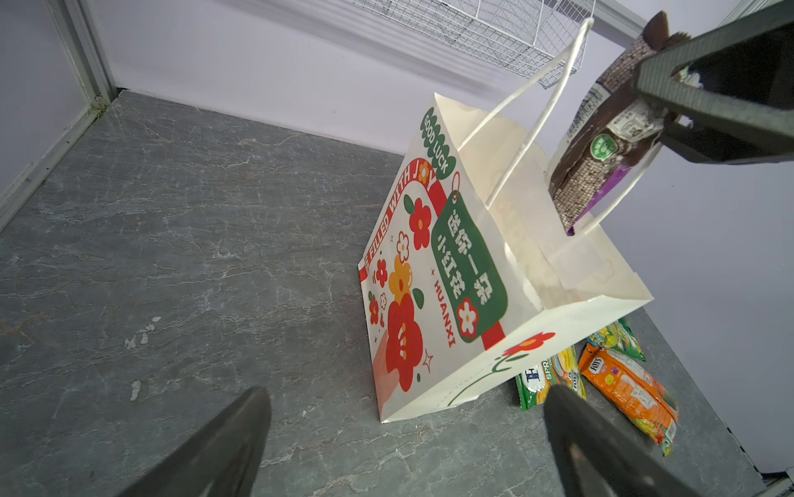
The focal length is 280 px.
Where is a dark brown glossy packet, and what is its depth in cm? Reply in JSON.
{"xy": [602, 172], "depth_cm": 19.3}
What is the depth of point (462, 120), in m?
0.28
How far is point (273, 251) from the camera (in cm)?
41.1
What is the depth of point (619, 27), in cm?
56.6
